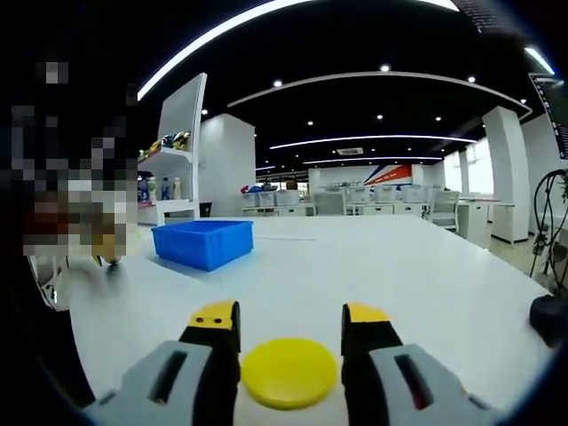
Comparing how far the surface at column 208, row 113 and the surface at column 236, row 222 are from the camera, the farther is the surface at column 208, row 113.
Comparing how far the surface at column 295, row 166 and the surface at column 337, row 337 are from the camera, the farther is the surface at column 295, row 166.
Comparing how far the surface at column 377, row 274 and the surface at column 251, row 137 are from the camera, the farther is the surface at column 251, row 137.
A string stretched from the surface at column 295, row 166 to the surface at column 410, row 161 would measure 12 feet.
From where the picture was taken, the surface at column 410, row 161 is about 16 feet away.
